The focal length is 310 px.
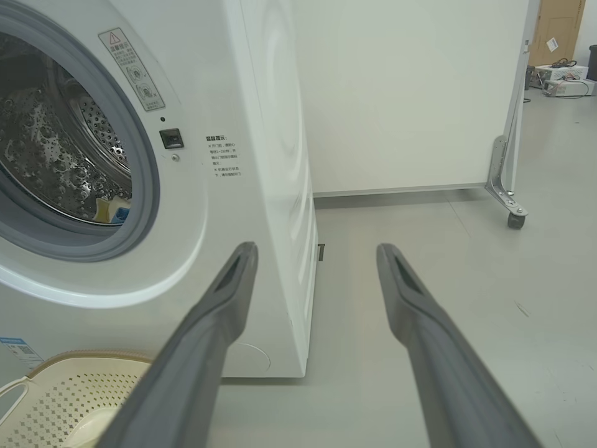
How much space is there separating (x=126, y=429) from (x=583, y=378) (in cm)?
65.0

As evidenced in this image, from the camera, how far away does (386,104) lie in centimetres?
78.9

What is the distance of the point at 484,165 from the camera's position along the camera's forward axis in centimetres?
86.7

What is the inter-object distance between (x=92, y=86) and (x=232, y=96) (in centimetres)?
13.3

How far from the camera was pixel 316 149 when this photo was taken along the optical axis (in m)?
0.861

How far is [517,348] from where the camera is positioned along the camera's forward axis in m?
0.510

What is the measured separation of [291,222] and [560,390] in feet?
1.574

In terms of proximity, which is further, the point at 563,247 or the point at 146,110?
the point at 563,247

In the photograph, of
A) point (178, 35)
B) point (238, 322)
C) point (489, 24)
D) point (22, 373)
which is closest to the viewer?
point (238, 322)

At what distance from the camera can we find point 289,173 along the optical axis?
17.77 inches

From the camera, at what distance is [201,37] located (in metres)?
0.241

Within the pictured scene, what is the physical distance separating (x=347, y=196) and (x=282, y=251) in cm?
70.9

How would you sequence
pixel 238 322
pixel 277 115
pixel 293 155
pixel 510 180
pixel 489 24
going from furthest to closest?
pixel 510 180
pixel 489 24
pixel 293 155
pixel 277 115
pixel 238 322

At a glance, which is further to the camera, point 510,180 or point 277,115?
point 510,180

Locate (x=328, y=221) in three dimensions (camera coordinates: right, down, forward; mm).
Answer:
(92, -6, 929)

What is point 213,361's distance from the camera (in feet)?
0.219

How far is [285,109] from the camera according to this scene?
1.391 ft

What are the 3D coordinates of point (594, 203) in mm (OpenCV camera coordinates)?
(849, -60, 837)

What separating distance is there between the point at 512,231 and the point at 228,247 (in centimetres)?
76.9

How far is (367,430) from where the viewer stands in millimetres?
438

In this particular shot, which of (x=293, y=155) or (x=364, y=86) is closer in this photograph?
(x=293, y=155)

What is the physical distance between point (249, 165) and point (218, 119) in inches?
1.92

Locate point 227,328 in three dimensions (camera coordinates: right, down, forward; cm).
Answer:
(-1.7, 2.6, 7.6)
